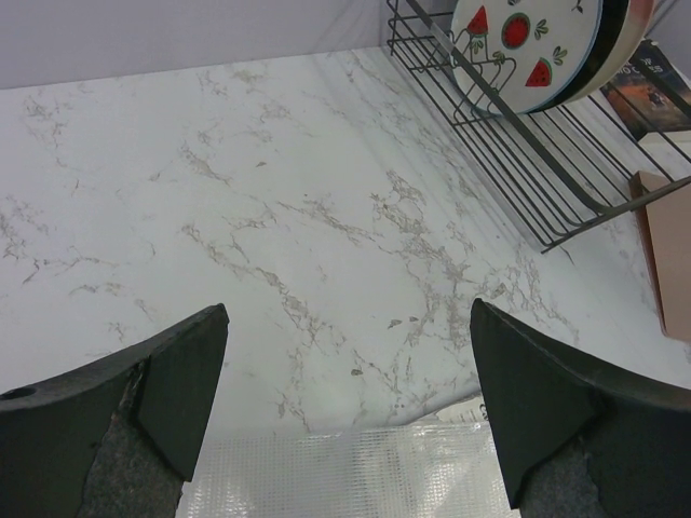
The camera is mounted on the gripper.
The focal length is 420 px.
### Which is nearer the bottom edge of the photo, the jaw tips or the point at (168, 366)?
the point at (168, 366)

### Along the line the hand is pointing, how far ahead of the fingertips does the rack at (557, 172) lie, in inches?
9.7

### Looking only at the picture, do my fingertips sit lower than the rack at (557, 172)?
yes

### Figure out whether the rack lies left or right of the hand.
right

